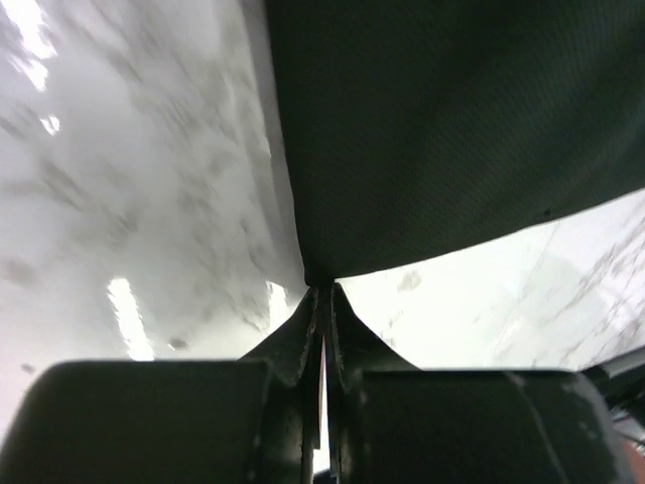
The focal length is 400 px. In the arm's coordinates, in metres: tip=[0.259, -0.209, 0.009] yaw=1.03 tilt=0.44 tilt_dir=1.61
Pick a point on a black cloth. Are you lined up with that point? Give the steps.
Black cloth: at (450, 125)
Spot straight below the gripper: (321, 288)
Error right in the image ≈ 0.047 m
Error up in the image ≈ 0.057 m
Image right, in the arm's axes = (cos(yaw), sin(yaw)) = (cos(1.03), sin(1.03)) = (0.515, 0.857)
Image up, in the arm's axes = (-sin(yaw), cos(yaw)) = (-0.857, 0.515)
Move = error right × image right + error up × image up = 0.047 × (0.515, 0.857) + 0.057 × (-0.857, 0.515) = (-0.025, 0.070) m
New position = tip + move = (0.259, -0.209) + (-0.025, 0.070) = (0.234, -0.139) m
Length of the move = √((-0.025)² + 0.070²) = 0.074 m
Lined up (within 0.02 m)? 0.074 ≥ 0.02, so no
